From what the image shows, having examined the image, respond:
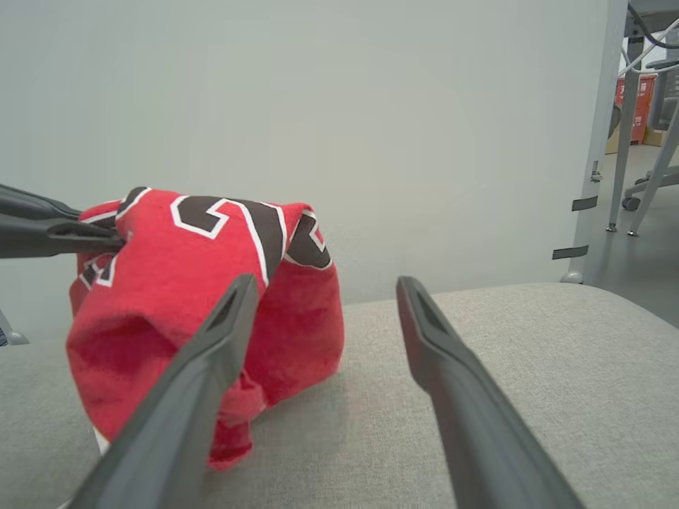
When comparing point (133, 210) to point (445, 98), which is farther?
point (445, 98)

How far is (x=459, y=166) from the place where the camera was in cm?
58.8

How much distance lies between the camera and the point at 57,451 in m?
0.260

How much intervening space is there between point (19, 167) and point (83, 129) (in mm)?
152

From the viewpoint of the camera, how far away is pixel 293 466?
238 mm

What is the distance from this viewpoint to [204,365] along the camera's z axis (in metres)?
0.074

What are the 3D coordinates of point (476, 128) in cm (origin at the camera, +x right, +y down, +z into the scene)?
(21.7, -20.0, 56.3)

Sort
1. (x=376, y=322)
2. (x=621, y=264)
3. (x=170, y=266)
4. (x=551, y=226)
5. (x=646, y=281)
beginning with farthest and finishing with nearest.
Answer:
(x=621, y=264), (x=646, y=281), (x=551, y=226), (x=376, y=322), (x=170, y=266)

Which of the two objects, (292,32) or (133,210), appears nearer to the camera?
(133,210)

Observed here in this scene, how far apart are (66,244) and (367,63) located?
1.634 ft

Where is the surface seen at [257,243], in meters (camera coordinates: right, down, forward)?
(-0.034, -0.004, 0.143)

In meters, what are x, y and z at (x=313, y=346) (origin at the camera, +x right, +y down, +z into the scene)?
(-0.019, 0.067, 0.251)

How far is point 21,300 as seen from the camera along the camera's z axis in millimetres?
674

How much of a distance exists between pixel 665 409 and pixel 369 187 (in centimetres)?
44.8

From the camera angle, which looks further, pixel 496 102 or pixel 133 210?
pixel 496 102

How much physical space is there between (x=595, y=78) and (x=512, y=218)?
0.784 feet

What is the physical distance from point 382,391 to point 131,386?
8.49 inches

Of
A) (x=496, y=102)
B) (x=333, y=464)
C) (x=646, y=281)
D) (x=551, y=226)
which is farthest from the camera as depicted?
(x=646, y=281)

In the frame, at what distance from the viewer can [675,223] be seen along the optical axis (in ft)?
4.858

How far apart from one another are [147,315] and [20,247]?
0.226 feet

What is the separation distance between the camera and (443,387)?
7.7 cm

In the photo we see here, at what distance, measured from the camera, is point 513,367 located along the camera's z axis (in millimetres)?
311

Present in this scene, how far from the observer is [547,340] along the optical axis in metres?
0.342
